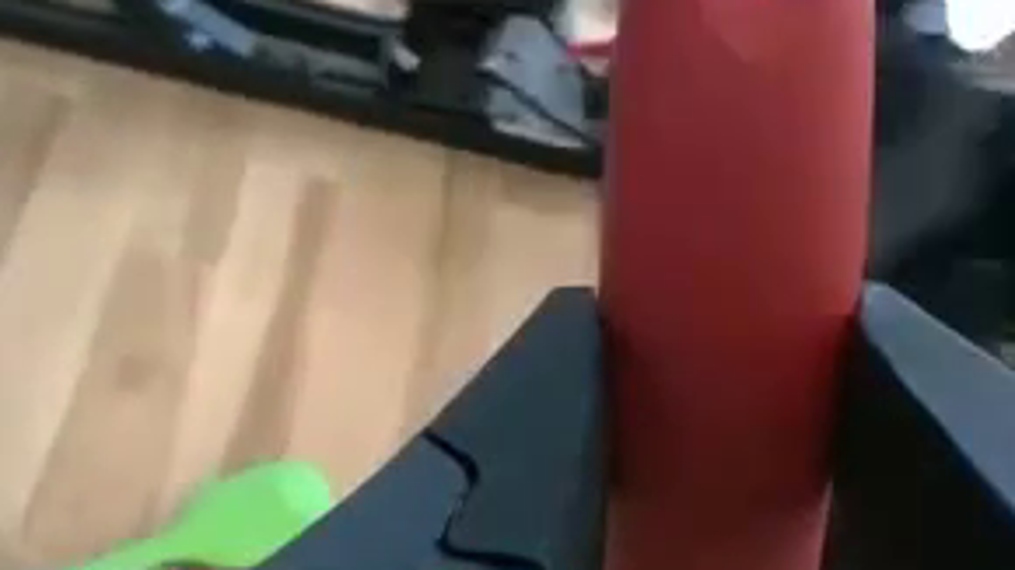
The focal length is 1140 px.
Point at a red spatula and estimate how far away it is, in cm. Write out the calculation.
Pixel: (743, 50)
Edges: (605, 265), (860, 276)
Size in pixels = √((860 − 605)² + (276 − 265)²) = 255 px
Actual size ≈ 2.2 cm
Distance = focal length × actual size ÷ size in pixels = 1140 × 2.2 ÷ 255 = 9.8 cm
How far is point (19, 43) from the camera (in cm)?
57.3
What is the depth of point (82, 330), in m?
0.475
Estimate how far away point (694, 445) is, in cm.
9.7
